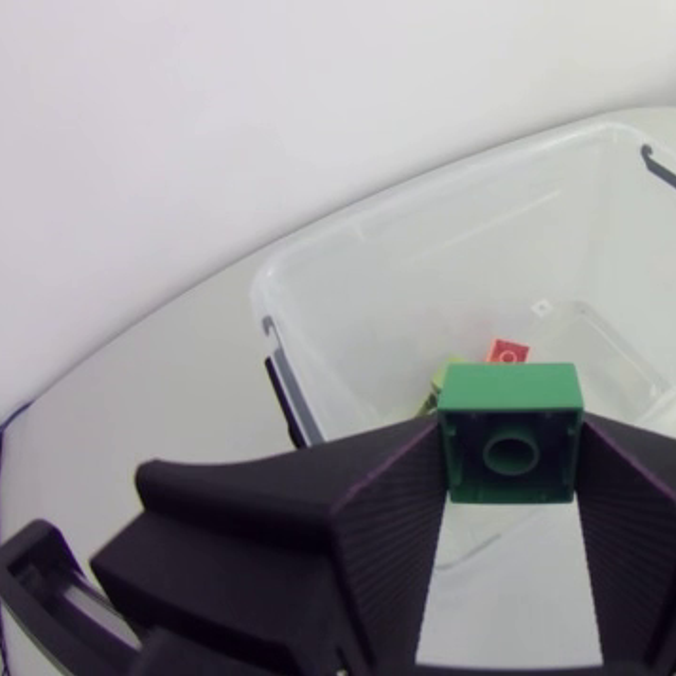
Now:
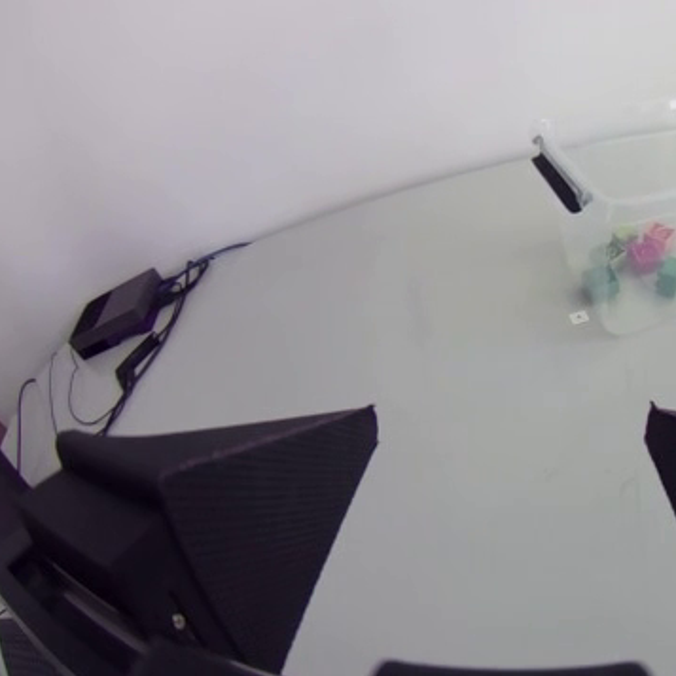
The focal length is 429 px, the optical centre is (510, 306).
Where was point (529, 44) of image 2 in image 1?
[291, 65]
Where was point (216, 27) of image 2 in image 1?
out of view
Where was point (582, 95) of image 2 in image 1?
[377, 122]
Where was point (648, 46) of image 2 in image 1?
[470, 37]
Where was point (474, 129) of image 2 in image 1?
[232, 204]
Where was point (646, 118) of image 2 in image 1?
[472, 201]
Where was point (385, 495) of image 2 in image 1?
out of view
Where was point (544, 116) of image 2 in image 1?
[326, 163]
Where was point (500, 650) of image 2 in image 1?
out of view
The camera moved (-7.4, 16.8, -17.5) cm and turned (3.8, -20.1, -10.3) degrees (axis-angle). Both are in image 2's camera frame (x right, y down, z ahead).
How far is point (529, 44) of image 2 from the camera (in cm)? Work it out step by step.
Same point in image 1: (291, 65)
Lens distortion: too large to triangulate
Estimated depth ≈ 59.1 cm
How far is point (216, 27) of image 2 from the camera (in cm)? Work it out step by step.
Same point in image 1: out of view, so can't triangulate
Estimated depth ≈ 41.9 cm
